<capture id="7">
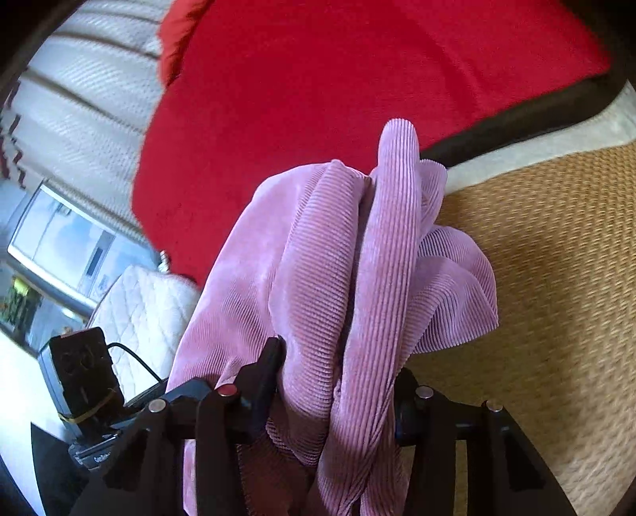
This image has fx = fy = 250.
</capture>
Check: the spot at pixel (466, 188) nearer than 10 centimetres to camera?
No

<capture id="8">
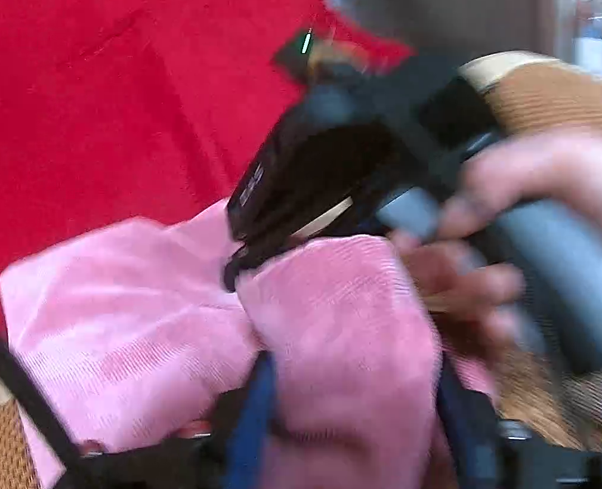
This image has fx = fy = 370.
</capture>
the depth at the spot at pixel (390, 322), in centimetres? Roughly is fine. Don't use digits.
Ten centimetres

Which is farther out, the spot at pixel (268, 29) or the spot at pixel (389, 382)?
The spot at pixel (268, 29)

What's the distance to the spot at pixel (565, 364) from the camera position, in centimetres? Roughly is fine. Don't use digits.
Nine centimetres

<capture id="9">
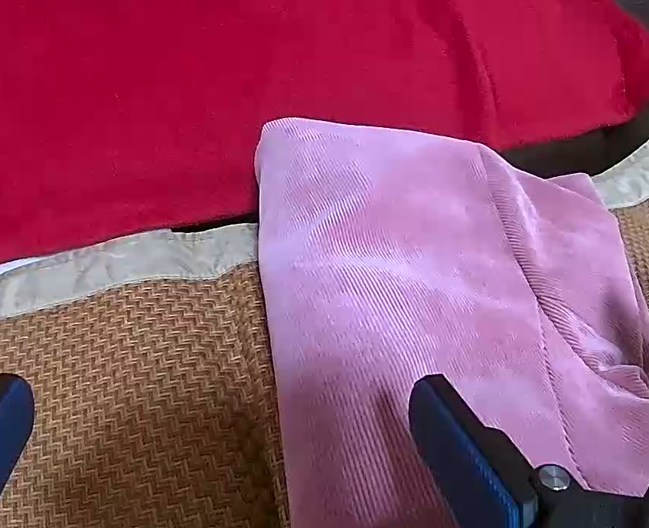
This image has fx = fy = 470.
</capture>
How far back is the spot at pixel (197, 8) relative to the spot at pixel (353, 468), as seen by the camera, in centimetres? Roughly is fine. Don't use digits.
Twenty centimetres

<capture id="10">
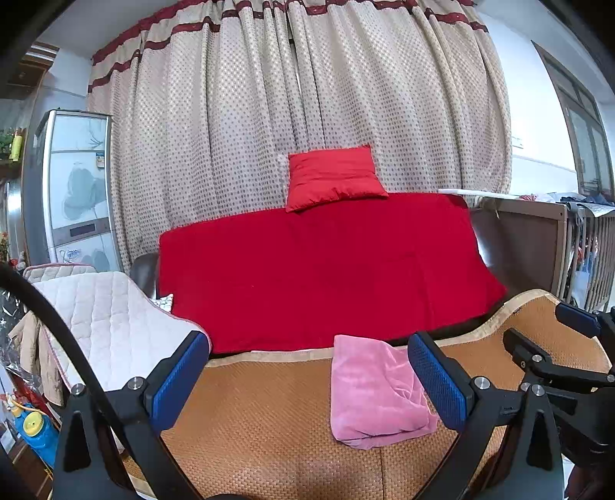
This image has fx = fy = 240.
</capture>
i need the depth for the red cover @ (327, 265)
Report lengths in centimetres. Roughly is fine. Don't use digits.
Ninety-one centimetres

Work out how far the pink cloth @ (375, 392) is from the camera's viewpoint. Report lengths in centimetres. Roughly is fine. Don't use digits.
Forty-seven centimetres

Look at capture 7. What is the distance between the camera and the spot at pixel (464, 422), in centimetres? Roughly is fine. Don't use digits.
Seven centimetres

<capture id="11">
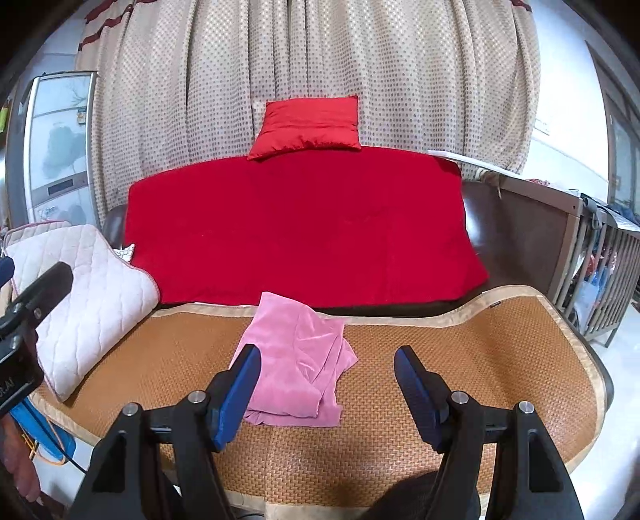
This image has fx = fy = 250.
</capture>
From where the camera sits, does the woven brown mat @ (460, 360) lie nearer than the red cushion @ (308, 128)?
Yes

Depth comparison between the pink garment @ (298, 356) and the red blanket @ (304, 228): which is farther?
The red blanket

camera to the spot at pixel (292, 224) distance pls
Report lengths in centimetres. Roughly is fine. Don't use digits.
Eighty-six centimetres

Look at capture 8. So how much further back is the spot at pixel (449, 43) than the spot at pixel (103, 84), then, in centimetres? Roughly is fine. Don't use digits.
Thirty centimetres

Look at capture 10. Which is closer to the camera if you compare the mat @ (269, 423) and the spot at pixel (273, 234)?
The mat @ (269, 423)

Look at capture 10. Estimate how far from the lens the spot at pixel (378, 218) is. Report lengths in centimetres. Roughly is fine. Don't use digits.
Ninety-four centimetres

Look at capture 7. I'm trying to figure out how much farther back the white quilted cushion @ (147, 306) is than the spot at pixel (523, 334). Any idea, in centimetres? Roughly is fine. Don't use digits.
Sixty-seven centimetres

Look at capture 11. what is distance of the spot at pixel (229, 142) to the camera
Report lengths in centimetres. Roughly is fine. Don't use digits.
One hundred five centimetres

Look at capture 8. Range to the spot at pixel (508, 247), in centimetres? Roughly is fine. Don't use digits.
Twelve centimetres

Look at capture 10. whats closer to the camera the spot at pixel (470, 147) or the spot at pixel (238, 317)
The spot at pixel (238, 317)

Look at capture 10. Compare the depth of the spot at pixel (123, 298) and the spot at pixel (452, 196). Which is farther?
The spot at pixel (452, 196)

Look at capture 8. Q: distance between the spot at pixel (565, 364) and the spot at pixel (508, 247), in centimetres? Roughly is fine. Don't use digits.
Five centimetres

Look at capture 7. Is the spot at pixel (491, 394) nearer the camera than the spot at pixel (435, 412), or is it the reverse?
The spot at pixel (435, 412)

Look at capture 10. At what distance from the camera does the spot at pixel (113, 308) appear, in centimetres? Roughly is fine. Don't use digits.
Sixty-nine centimetres

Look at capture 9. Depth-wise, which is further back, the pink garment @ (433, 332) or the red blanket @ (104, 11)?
The red blanket

